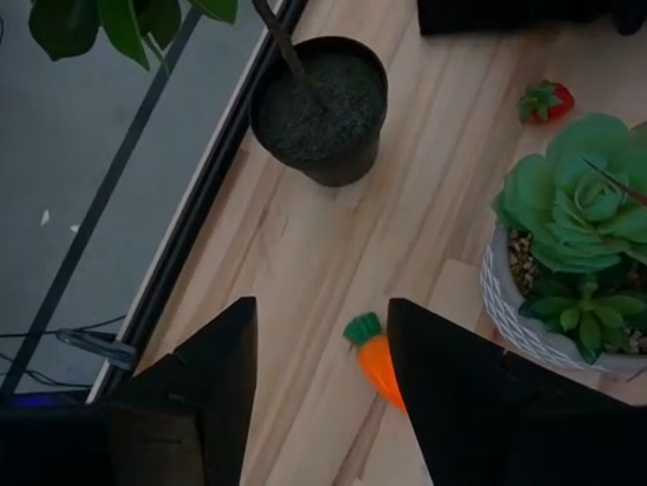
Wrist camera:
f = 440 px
how far sideways is the white pot at (545, 346) from the tool tip
A) right by 140mm B) left by 140mm
A
I need to line up with the carrot at (361, 332). How far sideways?
A) right by 53mm B) left by 53mm
A
How far does the hand need to go straight ahead to be even with the white pot at (545, 346)?
A) 122mm B) 60mm C) 30mm
A
tcp to the carrot at (361, 332) along the approach axis, how far
A) 140mm B) 225mm C) 361mm D) 580mm
B
